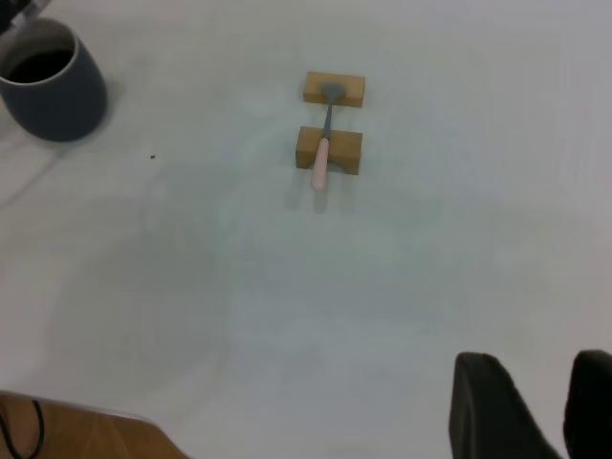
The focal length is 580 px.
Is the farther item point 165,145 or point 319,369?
point 165,145

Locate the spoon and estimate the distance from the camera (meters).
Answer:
(320, 165), 0.540 meters

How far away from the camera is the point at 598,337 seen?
48.8cm

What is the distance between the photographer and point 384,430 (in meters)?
0.45

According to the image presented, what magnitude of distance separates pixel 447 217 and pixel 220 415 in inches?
10.58

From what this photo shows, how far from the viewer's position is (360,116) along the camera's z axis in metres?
0.60

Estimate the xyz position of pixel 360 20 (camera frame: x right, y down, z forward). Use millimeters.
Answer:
(67, -248, 676)

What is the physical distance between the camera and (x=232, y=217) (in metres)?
0.55

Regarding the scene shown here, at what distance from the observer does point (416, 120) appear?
0.60 m

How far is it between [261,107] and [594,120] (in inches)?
13.53

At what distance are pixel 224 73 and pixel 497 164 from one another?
304 mm

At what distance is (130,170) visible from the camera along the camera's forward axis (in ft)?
1.88

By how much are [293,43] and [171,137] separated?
0.18 meters

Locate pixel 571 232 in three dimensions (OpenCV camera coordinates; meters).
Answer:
(0.246, -0.002, 0.537)

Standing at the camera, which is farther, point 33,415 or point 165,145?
point 165,145

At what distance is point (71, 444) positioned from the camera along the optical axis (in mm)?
454

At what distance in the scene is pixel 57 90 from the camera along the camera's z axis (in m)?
0.53
